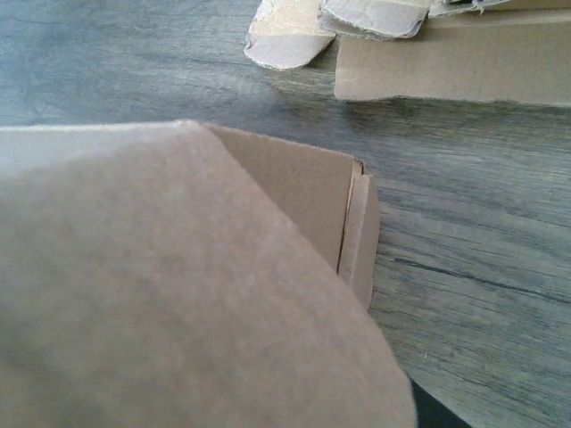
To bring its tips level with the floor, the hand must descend 6.9 cm.
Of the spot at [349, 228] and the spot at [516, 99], the spot at [349, 228] is higher.
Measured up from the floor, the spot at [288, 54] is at 2.1 cm.
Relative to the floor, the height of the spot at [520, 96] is 1.8 cm.
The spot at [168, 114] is 0.0 cm above the floor.
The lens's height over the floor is 16.5 cm.
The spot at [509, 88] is 1.7 cm above the floor.
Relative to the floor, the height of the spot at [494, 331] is 0.0 cm.
